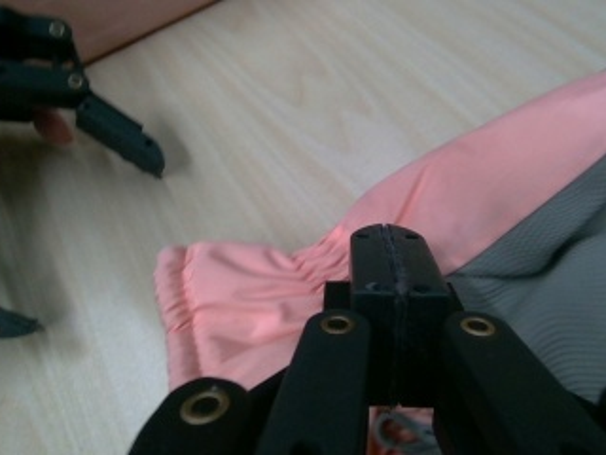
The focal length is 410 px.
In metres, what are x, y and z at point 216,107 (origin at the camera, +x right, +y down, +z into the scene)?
(-0.045, -0.063, 0.221)

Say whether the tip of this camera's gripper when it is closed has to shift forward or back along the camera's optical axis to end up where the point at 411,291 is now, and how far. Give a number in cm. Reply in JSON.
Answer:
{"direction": "back", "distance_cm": 3.5}

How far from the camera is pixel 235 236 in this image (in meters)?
0.179

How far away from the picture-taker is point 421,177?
0.384 ft

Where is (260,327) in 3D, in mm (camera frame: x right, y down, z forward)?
(-13, 31, 128)

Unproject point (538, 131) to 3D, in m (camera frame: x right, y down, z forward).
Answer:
(0.072, -0.029, 0.119)

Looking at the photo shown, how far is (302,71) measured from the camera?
0.721 feet

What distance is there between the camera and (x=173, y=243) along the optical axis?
0.608ft

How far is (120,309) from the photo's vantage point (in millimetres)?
175

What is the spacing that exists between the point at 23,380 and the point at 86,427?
37 millimetres

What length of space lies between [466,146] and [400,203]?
31mm

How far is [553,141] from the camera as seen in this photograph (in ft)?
0.381

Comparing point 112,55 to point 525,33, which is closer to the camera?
point 525,33

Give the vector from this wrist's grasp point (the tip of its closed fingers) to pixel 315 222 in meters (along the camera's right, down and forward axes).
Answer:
(-0.014, -0.011, 0.063)

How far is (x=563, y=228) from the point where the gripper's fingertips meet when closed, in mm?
57

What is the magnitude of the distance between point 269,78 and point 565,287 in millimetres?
179

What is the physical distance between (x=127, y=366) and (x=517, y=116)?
0.165 m

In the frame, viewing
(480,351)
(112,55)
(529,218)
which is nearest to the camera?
(480,351)

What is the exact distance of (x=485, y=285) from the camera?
10.2 cm

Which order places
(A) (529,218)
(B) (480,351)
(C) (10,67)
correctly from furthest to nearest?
(C) (10,67) → (A) (529,218) → (B) (480,351)

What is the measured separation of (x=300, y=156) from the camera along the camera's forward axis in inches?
7.56

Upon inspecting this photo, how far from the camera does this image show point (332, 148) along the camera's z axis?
0.190 metres

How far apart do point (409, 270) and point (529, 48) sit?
0.170m

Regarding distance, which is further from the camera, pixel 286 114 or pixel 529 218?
pixel 286 114

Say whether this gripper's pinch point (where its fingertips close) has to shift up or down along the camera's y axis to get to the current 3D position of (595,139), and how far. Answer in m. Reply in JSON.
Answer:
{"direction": "up", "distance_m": 0.035}

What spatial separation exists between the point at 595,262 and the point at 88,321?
0.613 feet

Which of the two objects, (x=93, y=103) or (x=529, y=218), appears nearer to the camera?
(x=529, y=218)
